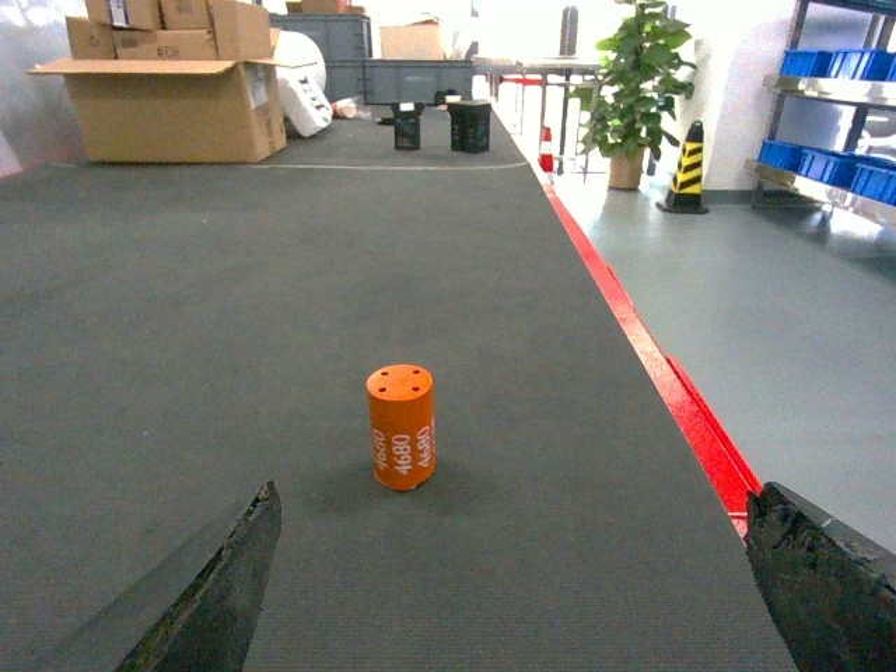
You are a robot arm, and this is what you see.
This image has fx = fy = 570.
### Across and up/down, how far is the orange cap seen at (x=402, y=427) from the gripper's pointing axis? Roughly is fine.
5 cm left, 16 cm down

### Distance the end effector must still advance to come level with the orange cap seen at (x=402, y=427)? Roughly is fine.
Approximately 22 cm

